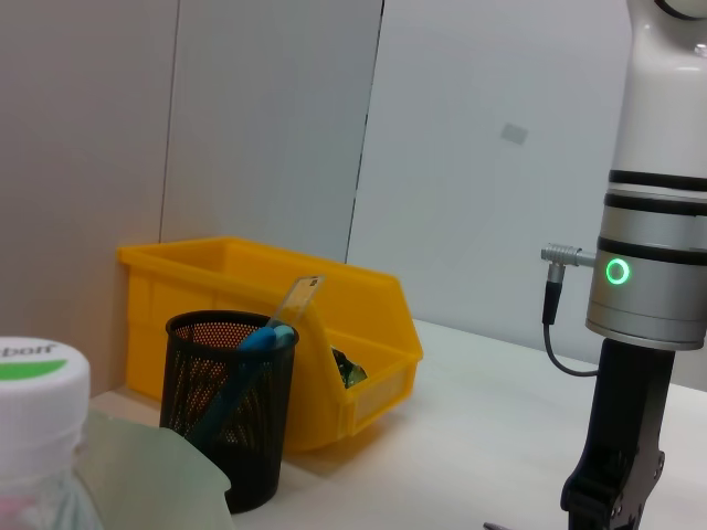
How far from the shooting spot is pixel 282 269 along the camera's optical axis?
2.027ft

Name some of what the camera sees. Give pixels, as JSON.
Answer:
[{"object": "clear ruler", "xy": [296, 301]}]

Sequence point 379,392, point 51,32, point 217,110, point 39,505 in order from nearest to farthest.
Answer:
point 39,505 → point 51,32 → point 379,392 → point 217,110

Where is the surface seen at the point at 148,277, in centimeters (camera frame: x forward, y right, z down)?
(52.8, -15.5, 0.8)

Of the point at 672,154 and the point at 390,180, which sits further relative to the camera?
the point at 390,180

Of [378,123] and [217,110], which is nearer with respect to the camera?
[217,110]

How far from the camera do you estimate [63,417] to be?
0.137 metres

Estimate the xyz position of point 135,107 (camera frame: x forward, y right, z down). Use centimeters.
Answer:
(52.0, -16.2, -12.3)

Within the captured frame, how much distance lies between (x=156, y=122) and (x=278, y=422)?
0.269 m

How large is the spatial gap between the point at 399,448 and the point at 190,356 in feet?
0.692

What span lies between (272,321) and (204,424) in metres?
0.072

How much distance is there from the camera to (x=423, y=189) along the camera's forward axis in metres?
0.904

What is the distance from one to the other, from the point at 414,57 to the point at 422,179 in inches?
6.21

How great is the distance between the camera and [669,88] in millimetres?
316

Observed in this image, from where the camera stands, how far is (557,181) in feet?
2.776

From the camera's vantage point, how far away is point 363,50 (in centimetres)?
86.5

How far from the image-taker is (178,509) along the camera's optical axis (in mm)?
344

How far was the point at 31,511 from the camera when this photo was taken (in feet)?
0.450
